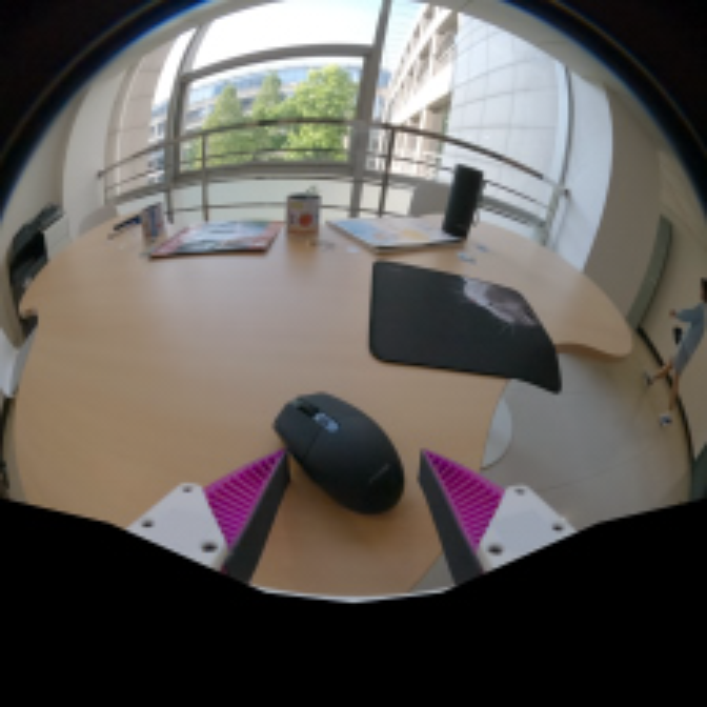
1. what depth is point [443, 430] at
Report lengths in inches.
Around 9.1 in
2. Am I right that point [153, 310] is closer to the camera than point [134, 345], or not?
No
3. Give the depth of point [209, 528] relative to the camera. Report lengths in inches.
Around 2.8 in
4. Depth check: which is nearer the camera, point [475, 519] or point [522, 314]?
Point [475, 519]
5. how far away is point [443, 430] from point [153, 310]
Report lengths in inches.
Around 15.5 in
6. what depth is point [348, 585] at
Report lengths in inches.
Around 5.1 in
